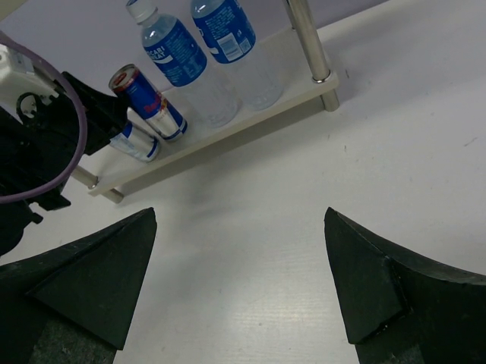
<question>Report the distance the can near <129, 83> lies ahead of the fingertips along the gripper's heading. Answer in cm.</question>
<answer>30.0 centimetres from the fingertips.</answer>
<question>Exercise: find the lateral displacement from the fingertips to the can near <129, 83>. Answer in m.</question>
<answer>Best guess: 0.171 metres left.</answer>
